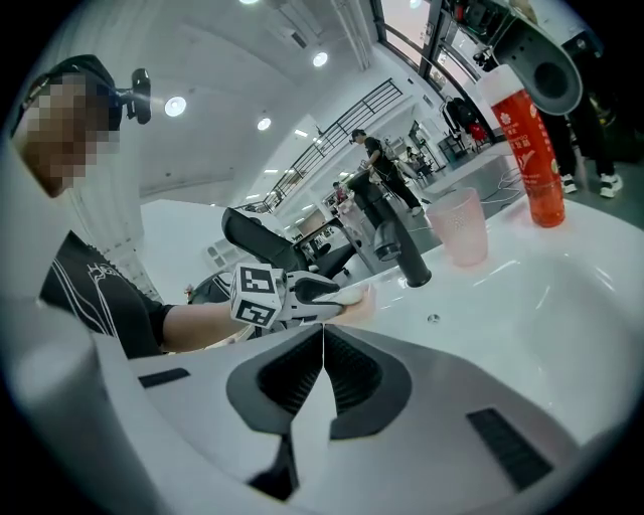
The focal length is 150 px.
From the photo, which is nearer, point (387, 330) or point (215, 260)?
point (387, 330)

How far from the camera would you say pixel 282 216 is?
7.684 m

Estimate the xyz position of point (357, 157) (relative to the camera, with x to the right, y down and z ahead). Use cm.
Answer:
(133.6, -387.3, 548.5)

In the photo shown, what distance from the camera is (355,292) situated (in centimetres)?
29.2

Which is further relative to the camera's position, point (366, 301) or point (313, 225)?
point (313, 225)

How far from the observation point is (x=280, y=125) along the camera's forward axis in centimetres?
505.0

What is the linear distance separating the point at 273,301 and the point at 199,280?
3.444 m

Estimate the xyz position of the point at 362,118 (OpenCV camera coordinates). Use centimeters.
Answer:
(139.4, -494.6, 439.5)

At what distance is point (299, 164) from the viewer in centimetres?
626.4

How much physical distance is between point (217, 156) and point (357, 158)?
571.0 cm

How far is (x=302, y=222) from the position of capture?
7.987m

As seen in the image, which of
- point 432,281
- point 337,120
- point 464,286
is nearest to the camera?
point 464,286

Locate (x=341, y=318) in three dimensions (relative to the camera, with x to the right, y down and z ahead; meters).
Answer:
(0.033, 0.129, 0.285)

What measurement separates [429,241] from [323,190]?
6.290 metres

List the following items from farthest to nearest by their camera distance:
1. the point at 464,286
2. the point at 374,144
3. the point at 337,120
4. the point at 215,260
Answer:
the point at 337,120 → the point at 215,260 → the point at 374,144 → the point at 464,286

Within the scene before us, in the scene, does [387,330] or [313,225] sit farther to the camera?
[313,225]

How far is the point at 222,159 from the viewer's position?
507.5cm

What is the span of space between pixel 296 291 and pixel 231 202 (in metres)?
9.663

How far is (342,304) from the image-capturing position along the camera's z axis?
0.293 metres

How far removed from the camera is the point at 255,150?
5.680 metres

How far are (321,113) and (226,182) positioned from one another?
17.831ft

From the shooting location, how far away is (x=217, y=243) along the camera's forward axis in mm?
3218

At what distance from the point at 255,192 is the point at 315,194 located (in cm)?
374.7
